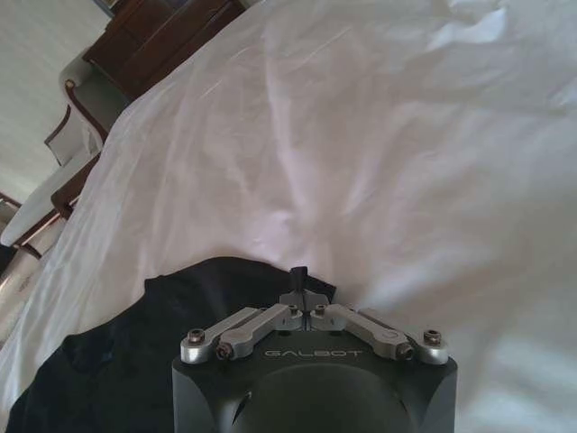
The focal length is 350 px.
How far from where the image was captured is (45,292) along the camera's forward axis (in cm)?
75.9

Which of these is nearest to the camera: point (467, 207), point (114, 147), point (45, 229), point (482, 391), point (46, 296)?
point (482, 391)

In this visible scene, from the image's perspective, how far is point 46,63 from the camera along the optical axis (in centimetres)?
300.7

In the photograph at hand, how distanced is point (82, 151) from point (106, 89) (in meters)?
0.712

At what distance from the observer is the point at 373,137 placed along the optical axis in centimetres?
36.8

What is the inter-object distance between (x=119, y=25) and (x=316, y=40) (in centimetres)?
250.4

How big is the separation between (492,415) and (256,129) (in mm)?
477

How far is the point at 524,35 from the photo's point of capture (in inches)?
13.82

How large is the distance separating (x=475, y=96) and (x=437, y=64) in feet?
0.280

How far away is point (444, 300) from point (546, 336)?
0.060m

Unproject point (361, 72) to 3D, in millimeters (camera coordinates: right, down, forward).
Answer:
(101, -191, 456)

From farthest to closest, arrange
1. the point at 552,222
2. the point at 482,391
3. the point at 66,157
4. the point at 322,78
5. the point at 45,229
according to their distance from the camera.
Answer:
the point at 45,229 > the point at 66,157 > the point at 322,78 > the point at 552,222 > the point at 482,391

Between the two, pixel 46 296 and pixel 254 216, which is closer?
pixel 254 216

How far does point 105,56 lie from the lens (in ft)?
8.511

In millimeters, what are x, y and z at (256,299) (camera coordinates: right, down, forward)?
(-27, 80, 358)

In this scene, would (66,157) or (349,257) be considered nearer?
(349,257)

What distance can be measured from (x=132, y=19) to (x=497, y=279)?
292.6 cm

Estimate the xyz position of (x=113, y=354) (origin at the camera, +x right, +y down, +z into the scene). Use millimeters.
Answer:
(-212, 169, 437)

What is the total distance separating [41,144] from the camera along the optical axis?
136.97 inches

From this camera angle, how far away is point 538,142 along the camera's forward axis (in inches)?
10.61

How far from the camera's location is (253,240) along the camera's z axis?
1.351 feet

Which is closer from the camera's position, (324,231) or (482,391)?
(482,391)

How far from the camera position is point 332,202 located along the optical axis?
35.8 cm
